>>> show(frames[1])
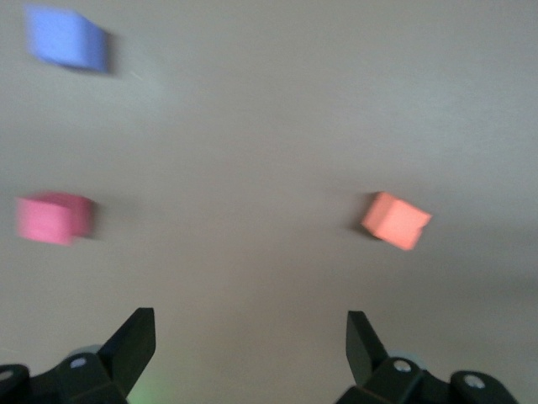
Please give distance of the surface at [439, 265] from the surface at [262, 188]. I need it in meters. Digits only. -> 0.341
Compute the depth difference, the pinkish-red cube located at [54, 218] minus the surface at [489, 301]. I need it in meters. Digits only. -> -0.129
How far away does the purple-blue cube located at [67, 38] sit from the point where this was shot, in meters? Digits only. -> 0.408
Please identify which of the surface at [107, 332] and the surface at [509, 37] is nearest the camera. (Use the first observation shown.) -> surface at [509, 37]
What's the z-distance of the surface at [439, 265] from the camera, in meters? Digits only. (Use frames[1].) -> 0.570
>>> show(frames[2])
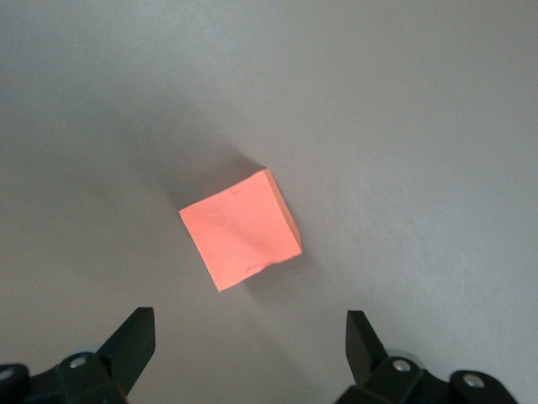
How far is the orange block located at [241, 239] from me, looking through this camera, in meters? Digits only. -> 0.204
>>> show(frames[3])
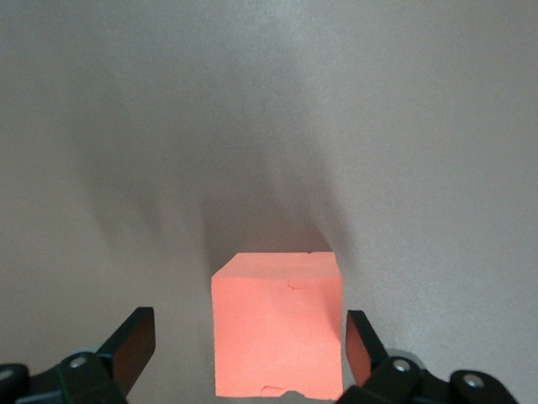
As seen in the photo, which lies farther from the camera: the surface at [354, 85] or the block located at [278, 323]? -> surface at [354, 85]
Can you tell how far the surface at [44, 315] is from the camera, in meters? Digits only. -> 0.229
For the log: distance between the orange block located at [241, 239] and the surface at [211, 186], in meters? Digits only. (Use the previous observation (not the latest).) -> 0.075
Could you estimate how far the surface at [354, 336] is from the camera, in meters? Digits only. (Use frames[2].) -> 0.137
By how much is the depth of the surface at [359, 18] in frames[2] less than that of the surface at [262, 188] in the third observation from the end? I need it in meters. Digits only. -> 0.282
